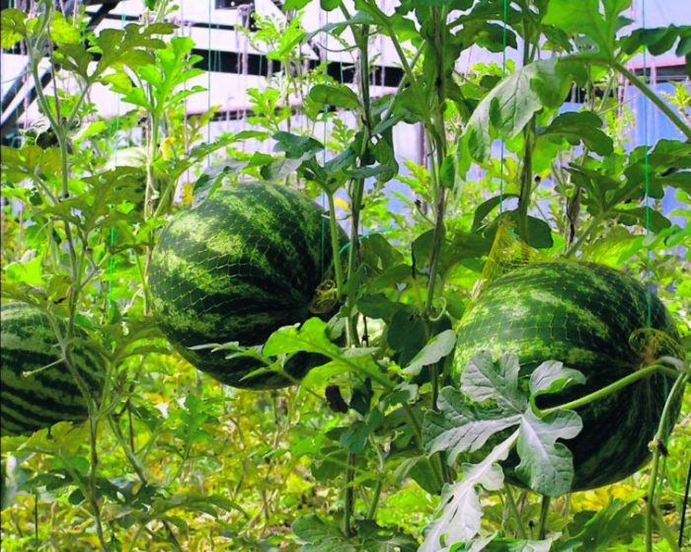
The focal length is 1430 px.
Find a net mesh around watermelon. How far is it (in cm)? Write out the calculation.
Location: (578, 341)
Edge pixels: (494, 244), (653, 433)
Apparent size = √((653 - 494)² + (433 - 244)²) = 247 px
Real size ≈ 26.3 cm
Distance from the camera = focal length × real size / apparent size = 1430 × 26.3 / 247 = 152.3 cm
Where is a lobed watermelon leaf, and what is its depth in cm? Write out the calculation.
Location: (505, 415)
Edge pixels: (442, 391), (571, 454)
Apparent size = √((571 - 442)² + (454 - 391)²) = 144 px
Real size ≈ 14.4 cm
Distance from the camera = focal length × real size / apparent size = 1430 × 14.4 / 144 = 143.0 cm
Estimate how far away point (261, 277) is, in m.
1.782
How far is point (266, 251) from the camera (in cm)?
179.3
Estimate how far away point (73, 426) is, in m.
1.914
